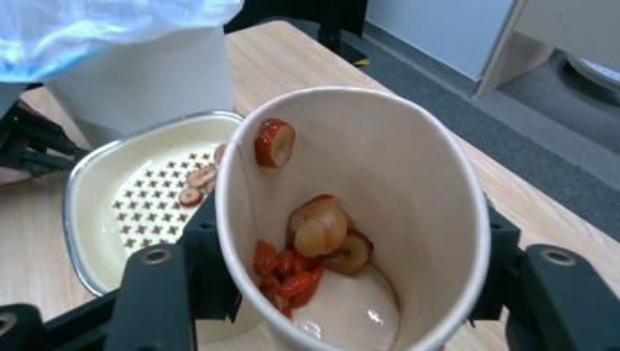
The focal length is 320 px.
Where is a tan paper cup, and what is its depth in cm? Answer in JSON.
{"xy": [379, 157], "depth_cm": 11.7}
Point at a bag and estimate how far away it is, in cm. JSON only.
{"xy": [54, 31], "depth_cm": 22.5}
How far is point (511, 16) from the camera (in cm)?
123.4
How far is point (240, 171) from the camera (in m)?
0.08
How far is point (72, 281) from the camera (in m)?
0.30
